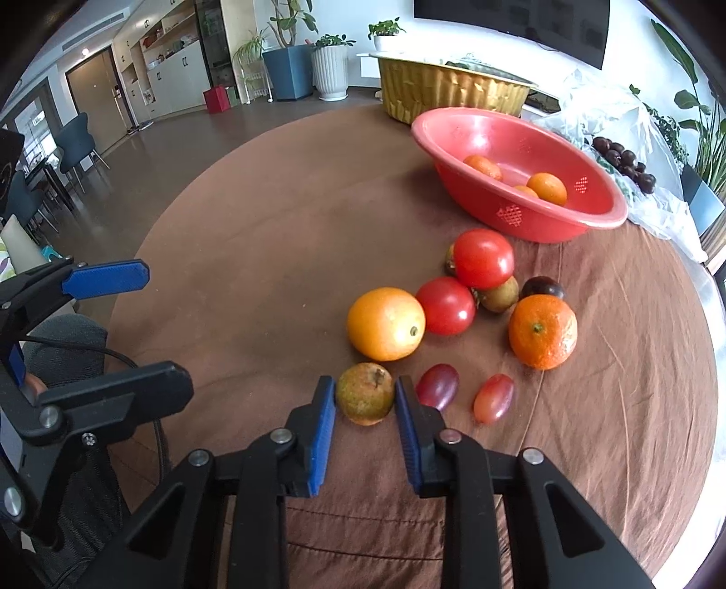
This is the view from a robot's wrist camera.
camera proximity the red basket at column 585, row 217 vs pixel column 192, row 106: the red basket at column 585, row 217
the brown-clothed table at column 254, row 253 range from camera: 19 cm
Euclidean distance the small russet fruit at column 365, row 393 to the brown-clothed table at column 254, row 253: 14 cm
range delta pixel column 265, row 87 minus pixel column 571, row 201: 167 cm
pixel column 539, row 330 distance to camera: 11 cm
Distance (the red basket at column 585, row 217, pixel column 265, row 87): 296 cm
